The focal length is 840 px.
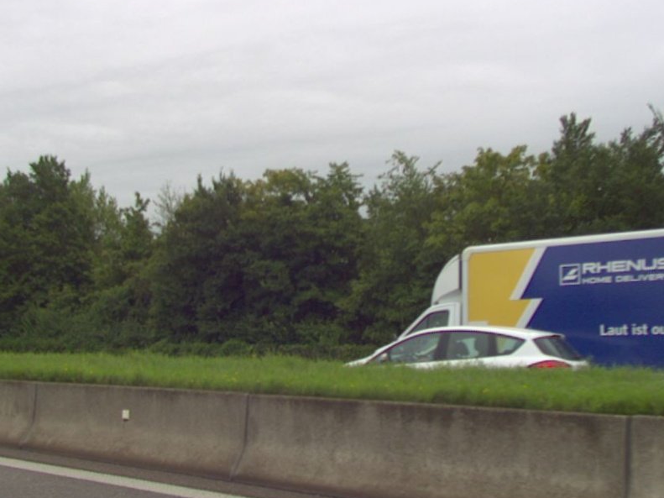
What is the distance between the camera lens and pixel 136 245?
62.4m

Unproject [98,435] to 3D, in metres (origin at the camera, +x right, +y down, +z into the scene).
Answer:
(-2.64, 2.03, 9.11)

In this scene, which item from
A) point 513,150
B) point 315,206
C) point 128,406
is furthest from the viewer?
point 315,206

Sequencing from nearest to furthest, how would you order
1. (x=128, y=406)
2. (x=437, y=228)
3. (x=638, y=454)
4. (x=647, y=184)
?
(x=638, y=454) < (x=128, y=406) < (x=647, y=184) < (x=437, y=228)

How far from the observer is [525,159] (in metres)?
40.9

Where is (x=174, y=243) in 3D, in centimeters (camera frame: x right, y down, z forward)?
(-977, -37, 5112)

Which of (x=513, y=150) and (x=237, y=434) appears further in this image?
(x=513, y=150)

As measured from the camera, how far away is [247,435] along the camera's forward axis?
312 inches

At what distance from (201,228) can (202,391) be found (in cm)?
4111

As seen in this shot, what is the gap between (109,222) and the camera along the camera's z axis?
70753 millimetres

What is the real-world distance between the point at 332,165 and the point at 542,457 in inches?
1756

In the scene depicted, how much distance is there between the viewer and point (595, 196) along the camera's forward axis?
130 ft

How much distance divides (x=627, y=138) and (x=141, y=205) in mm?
35338

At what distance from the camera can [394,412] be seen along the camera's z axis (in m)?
7.05

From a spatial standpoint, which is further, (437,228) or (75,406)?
(437,228)

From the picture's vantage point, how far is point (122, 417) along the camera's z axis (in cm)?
887

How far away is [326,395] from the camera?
7539mm

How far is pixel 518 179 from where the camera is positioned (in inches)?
1583

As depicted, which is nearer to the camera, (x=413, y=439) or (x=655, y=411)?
(x=655, y=411)

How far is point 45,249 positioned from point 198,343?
23806 millimetres

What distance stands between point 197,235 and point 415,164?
1331cm

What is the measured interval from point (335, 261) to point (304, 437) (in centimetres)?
3921

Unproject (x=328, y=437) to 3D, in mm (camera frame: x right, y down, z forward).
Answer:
(-35, 1619, 7316)
